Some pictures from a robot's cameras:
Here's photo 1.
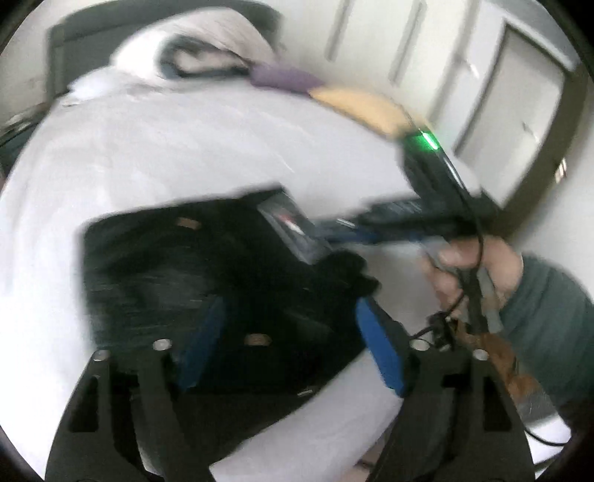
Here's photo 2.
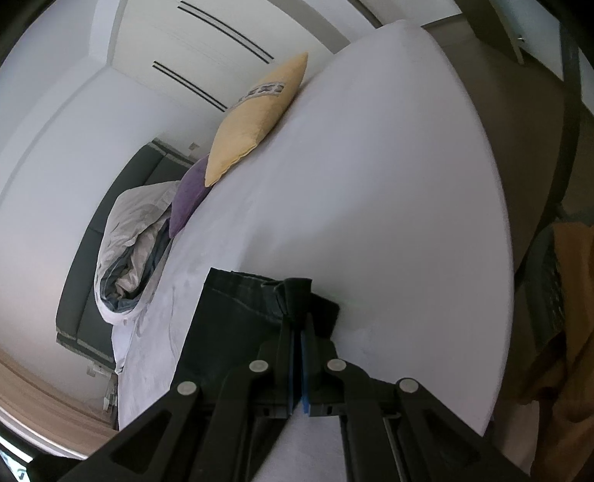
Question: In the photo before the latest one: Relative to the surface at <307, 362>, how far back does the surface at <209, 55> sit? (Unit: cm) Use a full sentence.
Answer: The offset in depth of the surface at <209, 55> relative to the surface at <307, 362> is 54.0 cm.

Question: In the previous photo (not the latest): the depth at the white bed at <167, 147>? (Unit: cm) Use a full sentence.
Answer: The white bed at <167, 147> is at a depth of 34.5 cm.

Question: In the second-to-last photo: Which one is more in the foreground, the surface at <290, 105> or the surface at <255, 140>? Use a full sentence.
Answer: Between the surface at <290, 105> and the surface at <255, 140>, the one closer to the camera is the surface at <255, 140>.

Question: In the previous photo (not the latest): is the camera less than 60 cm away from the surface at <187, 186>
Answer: Yes.

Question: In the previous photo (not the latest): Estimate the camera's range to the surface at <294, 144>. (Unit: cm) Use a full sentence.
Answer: The surface at <294, 144> lies at roughly 41.5 cm from the camera.

